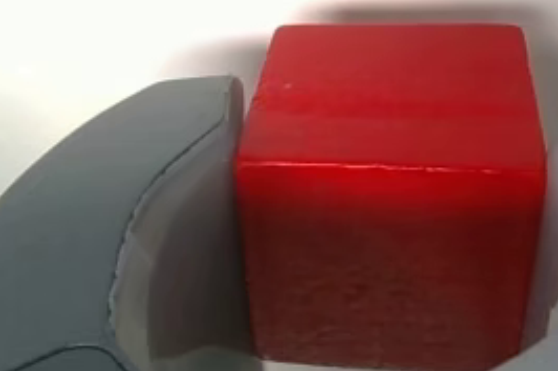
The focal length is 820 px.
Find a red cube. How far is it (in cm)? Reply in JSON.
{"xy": [391, 141], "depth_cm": 10.8}
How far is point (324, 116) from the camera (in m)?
0.114
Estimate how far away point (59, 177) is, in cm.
9.9
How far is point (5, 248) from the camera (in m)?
0.089
